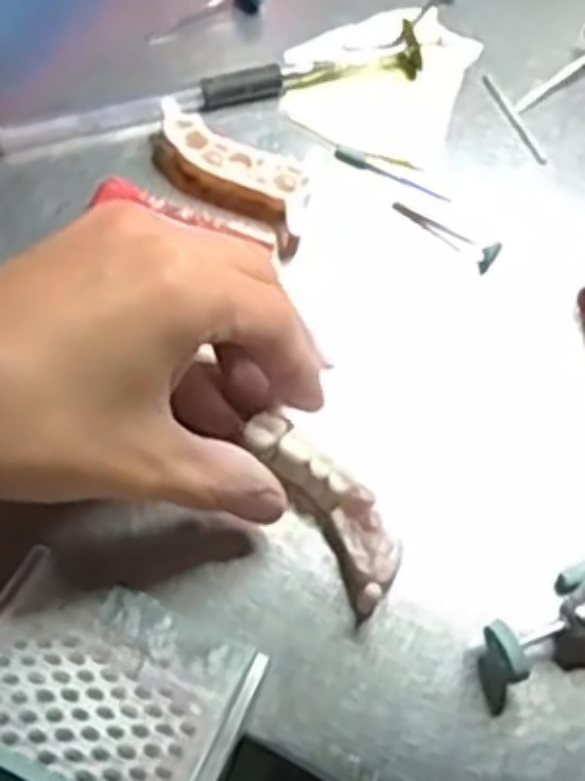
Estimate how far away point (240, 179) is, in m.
0.376
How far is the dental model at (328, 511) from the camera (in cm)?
32.6
